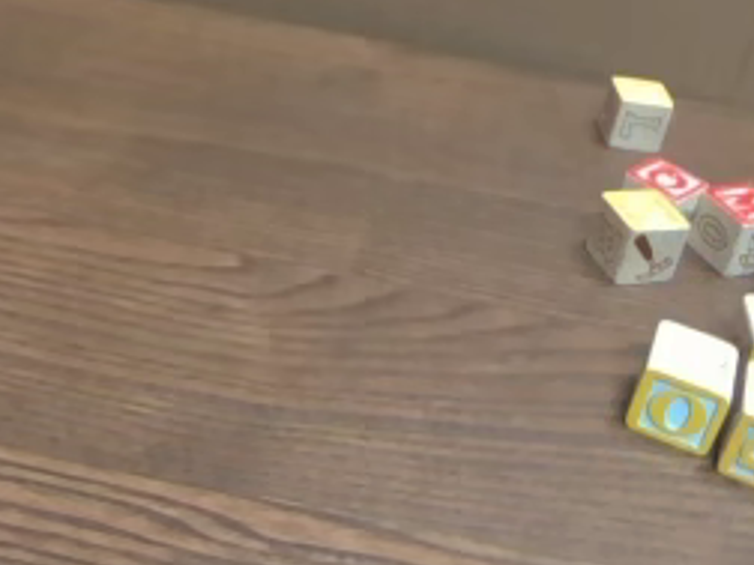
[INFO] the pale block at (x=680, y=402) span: 4.1 cm
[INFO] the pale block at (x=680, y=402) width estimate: 2.9 cm
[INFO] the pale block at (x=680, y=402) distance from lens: 33.6 cm
